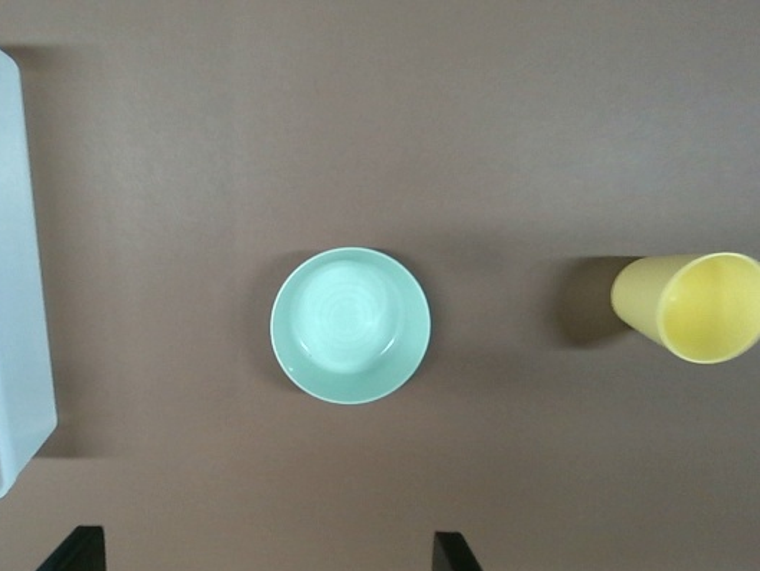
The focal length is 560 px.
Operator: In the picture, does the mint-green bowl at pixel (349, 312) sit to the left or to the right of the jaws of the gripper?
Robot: right
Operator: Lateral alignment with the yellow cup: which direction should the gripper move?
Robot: right
